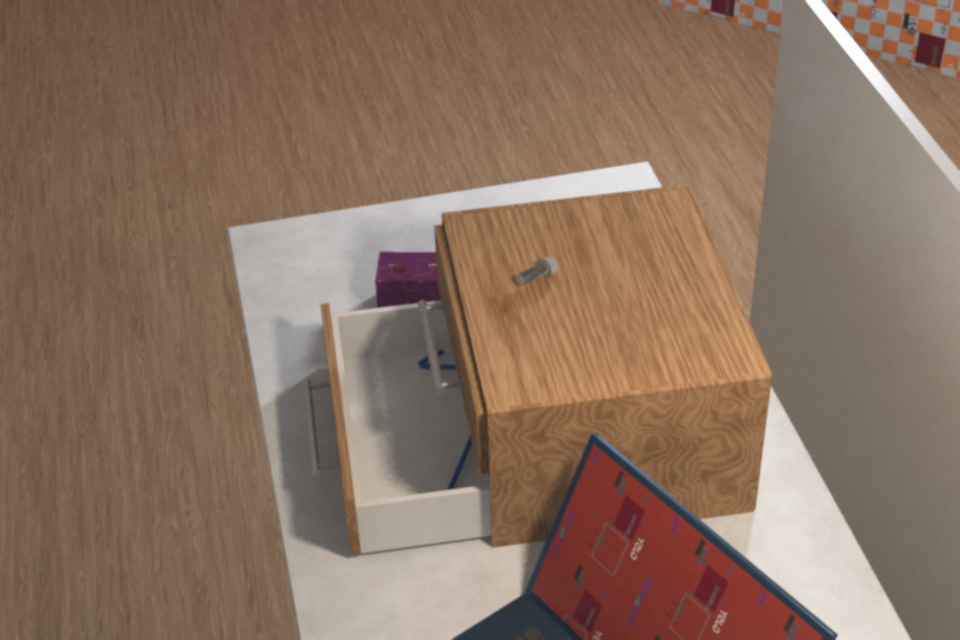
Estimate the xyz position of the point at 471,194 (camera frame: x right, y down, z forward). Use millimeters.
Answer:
(-13, -194, 2411)

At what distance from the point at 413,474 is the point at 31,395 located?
5.010ft

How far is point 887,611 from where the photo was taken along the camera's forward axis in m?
1.77

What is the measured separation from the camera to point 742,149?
382.3cm

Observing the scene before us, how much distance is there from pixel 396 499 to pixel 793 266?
956 millimetres

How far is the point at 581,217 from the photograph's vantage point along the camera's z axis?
1990mm

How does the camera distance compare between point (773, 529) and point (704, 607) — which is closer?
point (704, 607)

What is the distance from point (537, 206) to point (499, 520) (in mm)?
423

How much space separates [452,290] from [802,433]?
3.004 ft

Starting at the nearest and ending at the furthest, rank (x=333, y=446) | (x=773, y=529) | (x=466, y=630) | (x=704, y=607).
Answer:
1. (x=704, y=607)
2. (x=466, y=630)
3. (x=773, y=529)
4. (x=333, y=446)

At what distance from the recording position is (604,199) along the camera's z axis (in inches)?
79.44

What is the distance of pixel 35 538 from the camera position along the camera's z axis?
9.571ft

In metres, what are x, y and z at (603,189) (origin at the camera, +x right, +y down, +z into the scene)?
(0.190, -0.201, 2.411)

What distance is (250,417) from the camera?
3150 mm

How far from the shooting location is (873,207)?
7.063 ft

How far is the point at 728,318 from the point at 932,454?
1.485 feet

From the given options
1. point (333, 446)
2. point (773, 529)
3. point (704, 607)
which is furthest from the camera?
point (333, 446)

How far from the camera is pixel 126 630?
274.6 cm

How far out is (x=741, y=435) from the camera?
1804 mm

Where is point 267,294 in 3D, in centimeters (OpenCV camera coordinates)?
(-30.4, -3.7, 223.9)

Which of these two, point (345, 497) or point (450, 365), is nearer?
point (345, 497)

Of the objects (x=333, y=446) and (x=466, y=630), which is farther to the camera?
(x=333, y=446)

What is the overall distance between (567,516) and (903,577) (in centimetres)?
75.3
